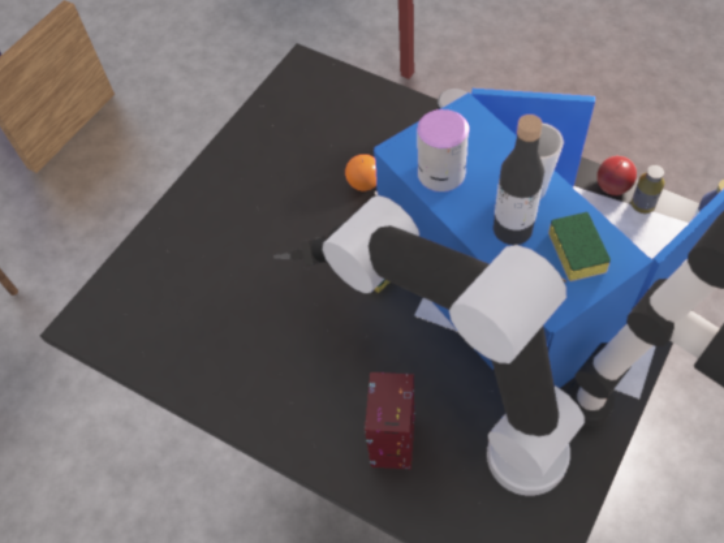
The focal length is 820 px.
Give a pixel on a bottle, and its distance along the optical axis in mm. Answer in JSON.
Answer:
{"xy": [520, 185], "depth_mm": 1084}

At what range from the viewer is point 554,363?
123.5 centimetres

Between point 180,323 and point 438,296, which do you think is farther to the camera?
point 180,323

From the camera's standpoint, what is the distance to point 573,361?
1.30 meters

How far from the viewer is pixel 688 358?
237.2 cm

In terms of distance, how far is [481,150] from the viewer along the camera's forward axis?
1301mm

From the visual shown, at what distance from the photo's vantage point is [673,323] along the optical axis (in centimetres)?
99.4

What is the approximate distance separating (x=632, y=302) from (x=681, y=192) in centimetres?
159.9

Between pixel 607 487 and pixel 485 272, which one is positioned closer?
pixel 485 272

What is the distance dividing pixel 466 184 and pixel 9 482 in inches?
67.10

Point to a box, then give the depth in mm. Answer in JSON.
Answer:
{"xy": [389, 419], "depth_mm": 1184}

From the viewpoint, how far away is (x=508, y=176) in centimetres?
108.6

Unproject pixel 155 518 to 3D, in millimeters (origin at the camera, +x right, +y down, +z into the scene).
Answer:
(-556, 668, 2230)

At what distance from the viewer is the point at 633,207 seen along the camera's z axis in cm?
155.5

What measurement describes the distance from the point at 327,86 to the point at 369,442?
2.829ft

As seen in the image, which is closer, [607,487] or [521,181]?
[521,181]

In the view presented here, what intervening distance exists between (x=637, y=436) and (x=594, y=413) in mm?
1056

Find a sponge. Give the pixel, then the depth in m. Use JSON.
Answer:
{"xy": [578, 246], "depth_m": 1.153}

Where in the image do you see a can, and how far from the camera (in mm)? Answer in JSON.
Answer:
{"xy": [442, 150], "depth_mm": 1175}

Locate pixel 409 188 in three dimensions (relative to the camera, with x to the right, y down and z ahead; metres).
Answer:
(0.075, -0.130, 1.272)

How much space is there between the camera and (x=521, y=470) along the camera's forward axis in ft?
3.98
